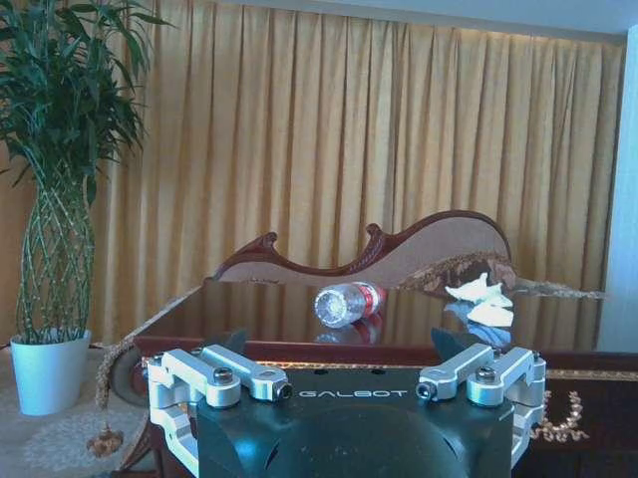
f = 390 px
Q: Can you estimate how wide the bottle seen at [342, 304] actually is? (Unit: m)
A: Best guess: 0.061 m.
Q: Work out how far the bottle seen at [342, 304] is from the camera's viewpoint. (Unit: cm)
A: I'd say 57.4 cm.
